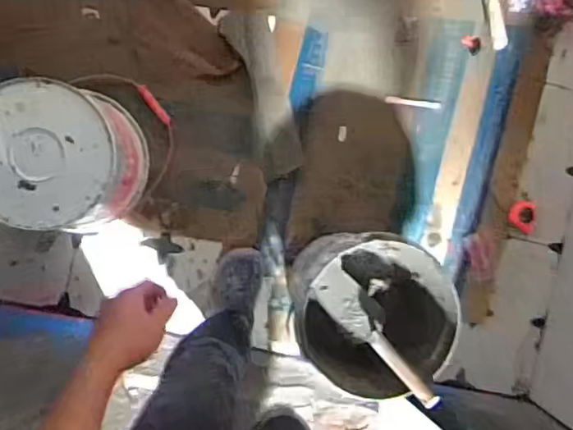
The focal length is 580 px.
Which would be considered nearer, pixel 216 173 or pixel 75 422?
pixel 75 422

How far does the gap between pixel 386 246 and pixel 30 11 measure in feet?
3.234

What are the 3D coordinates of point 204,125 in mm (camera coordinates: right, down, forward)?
(-197, -214, 1407)

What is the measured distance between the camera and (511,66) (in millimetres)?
1428

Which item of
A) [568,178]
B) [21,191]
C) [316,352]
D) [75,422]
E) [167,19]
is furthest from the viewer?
[568,178]

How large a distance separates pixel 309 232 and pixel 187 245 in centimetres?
29.9

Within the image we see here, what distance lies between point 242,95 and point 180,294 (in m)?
0.503

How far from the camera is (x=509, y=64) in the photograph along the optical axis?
142.4 cm

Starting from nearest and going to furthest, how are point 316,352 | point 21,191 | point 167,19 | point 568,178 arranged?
point 21,191 → point 316,352 → point 167,19 → point 568,178

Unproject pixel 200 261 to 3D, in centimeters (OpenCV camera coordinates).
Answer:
(-20.9, 11.3, 142.3)

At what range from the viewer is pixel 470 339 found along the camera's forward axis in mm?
1485

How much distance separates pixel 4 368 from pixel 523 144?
1.265 metres

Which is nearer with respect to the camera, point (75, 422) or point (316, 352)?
point (75, 422)

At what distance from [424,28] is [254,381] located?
3.169 ft

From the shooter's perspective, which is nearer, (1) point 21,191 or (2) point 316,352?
(1) point 21,191

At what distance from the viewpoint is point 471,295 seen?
1.491 m

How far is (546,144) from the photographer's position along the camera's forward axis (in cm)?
151.3

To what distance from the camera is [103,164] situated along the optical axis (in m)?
1.070

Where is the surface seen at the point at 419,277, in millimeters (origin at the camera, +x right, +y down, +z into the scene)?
(287, 136, 1264)

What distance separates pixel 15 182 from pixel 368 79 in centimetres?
85.6

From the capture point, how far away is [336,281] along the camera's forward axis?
4.093ft

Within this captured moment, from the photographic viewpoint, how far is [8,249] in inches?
54.53

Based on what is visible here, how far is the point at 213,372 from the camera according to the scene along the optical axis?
37.57 inches
